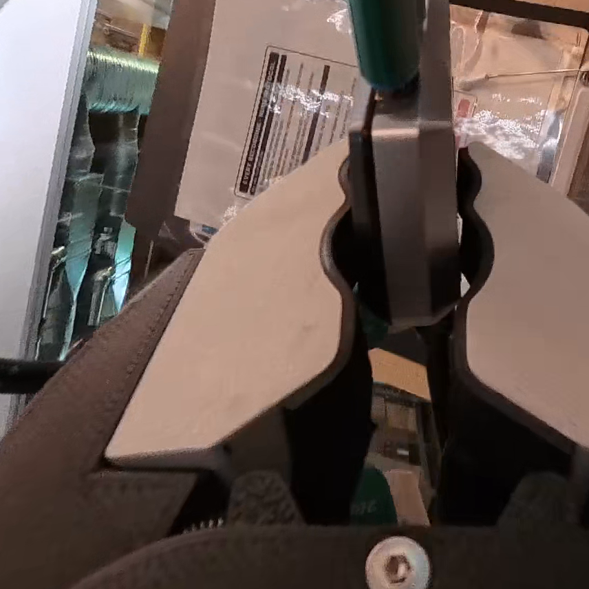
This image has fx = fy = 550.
### Say whether the small dark metal HDMI switch seen at (410,227) is located less than 4 cm from the camera that shot this.
no

### What is the Euclidean distance between the small dark metal HDMI switch seen at (410,227) and the spot at (212,456)? Report lengths in cm.
4.3 cm

### Where along the depth axis is the spot at (443,141), counting from the camera? Report lengths in cm.
8.2 cm

### which is nearer, the spot at (212,456) or the spot at (181,53)
the spot at (212,456)

### Along the viewing direction, how far away is the spot at (385,535)? Report lengths in cm.
5.7 cm

### Need to know the nearer one: the spot at (505,532) or the spot at (160,9).
the spot at (505,532)

